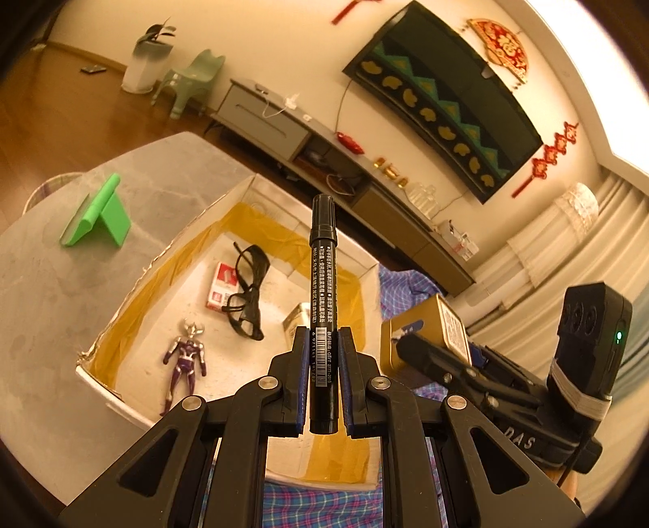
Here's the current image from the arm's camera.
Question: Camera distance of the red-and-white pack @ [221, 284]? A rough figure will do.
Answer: Approximately 12 inches.

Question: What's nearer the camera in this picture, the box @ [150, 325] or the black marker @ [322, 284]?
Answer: The black marker.

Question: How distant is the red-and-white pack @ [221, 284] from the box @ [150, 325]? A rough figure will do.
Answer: Approximately 4 inches.

